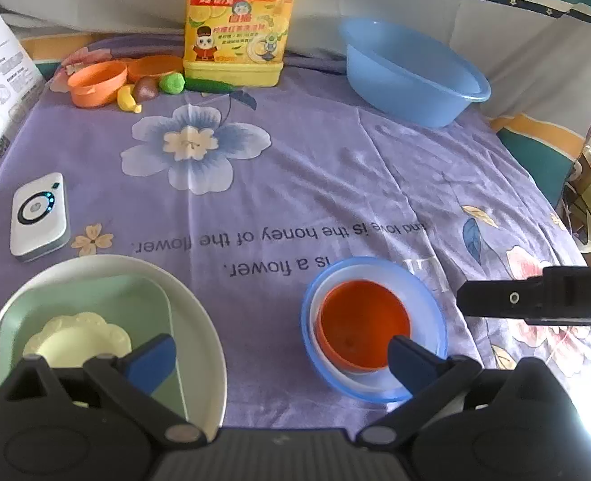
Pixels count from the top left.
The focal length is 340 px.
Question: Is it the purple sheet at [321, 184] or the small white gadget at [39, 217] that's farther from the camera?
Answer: the purple sheet

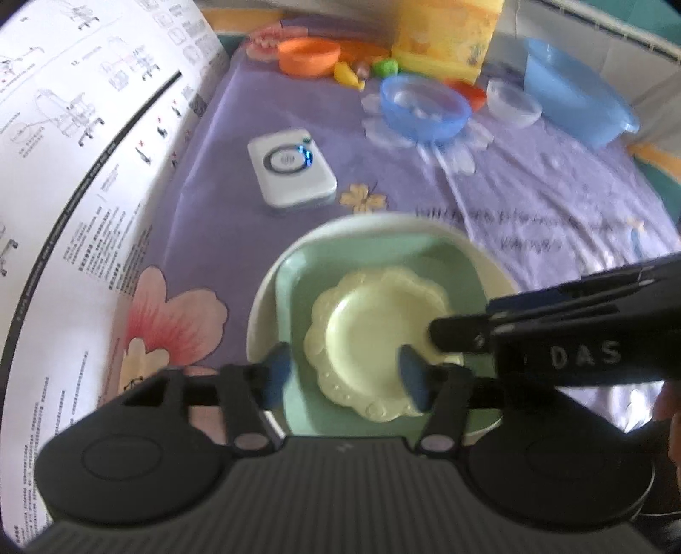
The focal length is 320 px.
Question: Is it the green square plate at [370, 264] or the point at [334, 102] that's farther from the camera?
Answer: the point at [334, 102]

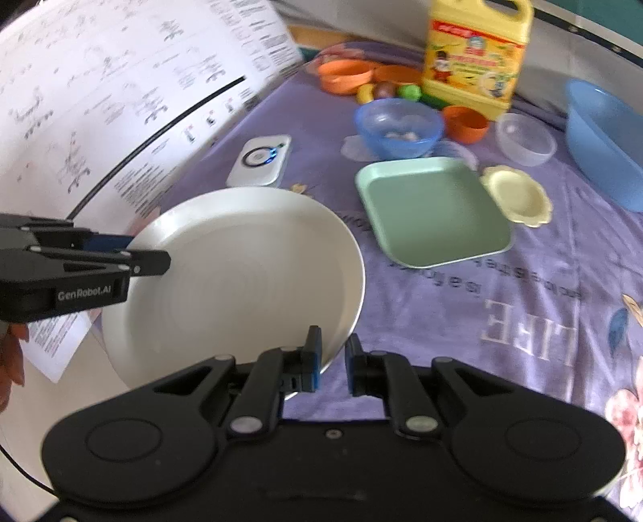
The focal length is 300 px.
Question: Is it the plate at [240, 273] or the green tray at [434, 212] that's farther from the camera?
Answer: the green tray

